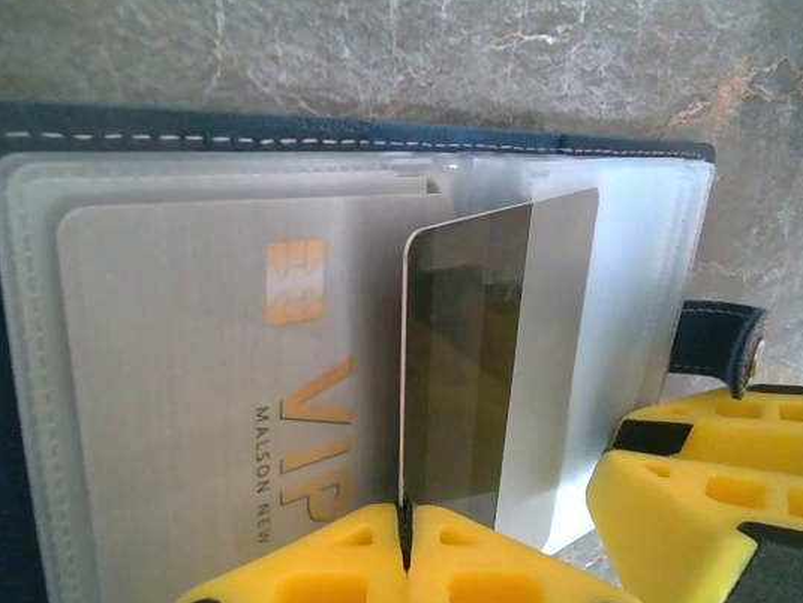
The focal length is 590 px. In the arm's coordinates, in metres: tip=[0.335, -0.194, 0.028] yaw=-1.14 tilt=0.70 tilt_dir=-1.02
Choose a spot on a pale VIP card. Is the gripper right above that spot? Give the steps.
Pale VIP card: pixel (234, 326)
Spot straight below the gripper: (372, 509)
Offset right in the image ~ -0.020 m
Offset up in the image ~ 0.039 m
Image right, in the arm's axes = (cos(yaw), sin(yaw)) = (cos(-1.14), sin(-1.14)) = (0.418, -0.909)
Image up, in the arm's axes = (-sin(yaw), cos(yaw)) = (0.909, 0.418)
Move = offset right * image right + offset up * image up = -0.020 * (0.418, -0.909) + 0.039 * (0.909, 0.418) = (0.027, 0.034) m
Target = tip + move = (0.335, -0.194) + (0.027, 0.034) = (0.362, -0.160) m
Length of the move = sqrt(0.027**2 + 0.034**2) = 0.043 m
Lined up (within 0.02 m)? 0.043 >= 0.02, so no
